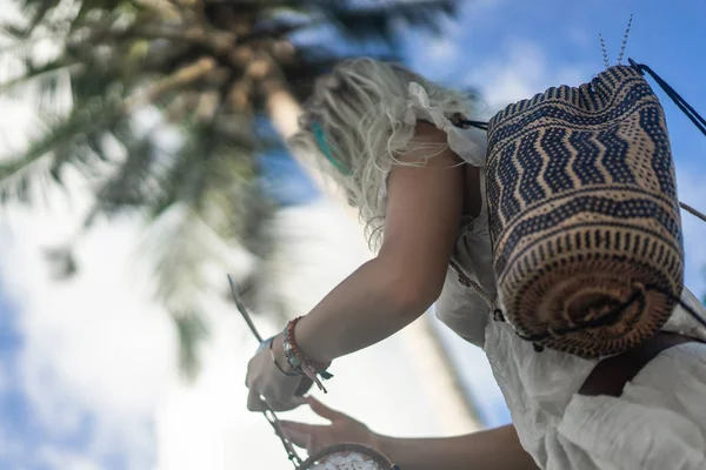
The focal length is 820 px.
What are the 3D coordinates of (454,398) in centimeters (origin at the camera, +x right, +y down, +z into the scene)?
(77, 125, 622)

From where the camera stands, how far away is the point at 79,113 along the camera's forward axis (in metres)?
8.78

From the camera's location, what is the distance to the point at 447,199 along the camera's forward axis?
54.7 inches

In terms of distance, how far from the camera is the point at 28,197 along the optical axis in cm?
822

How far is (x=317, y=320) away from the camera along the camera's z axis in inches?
56.0

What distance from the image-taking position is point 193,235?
845 centimetres

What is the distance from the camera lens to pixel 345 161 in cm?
166

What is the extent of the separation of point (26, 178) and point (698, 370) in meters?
8.12

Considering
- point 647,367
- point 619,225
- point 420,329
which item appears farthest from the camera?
point 420,329

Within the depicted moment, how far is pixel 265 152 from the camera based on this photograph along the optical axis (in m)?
8.69

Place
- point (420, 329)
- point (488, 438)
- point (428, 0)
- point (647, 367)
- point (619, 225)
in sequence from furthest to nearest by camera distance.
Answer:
point (428, 0) → point (420, 329) → point (488, 438) → point (647, 367) → point (619, 225)

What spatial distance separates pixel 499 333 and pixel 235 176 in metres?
7.25

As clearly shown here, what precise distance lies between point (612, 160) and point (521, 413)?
51cm

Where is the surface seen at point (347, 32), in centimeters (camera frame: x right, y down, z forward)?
(-6, -221, 892)

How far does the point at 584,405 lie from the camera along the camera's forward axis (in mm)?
1221

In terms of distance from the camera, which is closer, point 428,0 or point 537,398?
point 537,398

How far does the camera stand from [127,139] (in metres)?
8.77

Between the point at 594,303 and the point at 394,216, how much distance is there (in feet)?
1.34

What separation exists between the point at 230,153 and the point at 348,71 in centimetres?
717

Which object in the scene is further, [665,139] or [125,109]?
[125,109]

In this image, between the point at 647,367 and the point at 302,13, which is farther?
the point at 302,13

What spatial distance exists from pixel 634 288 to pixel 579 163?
0.59 feet

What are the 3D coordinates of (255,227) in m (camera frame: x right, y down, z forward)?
(-0.94, -0.07, 7.96)
